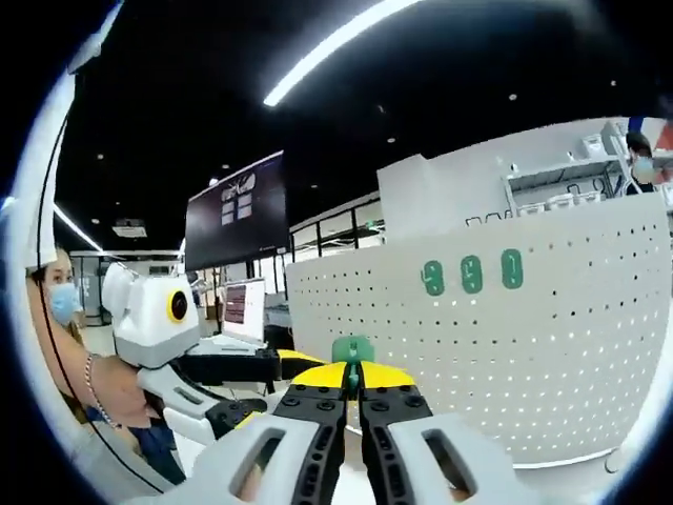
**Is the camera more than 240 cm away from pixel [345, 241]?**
Yes.

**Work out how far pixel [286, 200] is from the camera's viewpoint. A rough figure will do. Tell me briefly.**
Its depth is about 66 cm.

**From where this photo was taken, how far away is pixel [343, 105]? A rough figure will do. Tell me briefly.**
201 cm from the camera.

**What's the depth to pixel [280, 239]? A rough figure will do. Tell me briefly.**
Somewhere near 64 cm.

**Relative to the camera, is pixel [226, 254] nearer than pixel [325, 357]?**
No.

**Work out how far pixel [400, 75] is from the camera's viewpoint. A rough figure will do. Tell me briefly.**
159 cm, roughly.

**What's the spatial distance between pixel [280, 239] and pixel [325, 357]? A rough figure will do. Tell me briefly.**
Best guess: 38 cm.

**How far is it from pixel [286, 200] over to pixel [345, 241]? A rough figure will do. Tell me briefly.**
Somewhere around 382 cm.

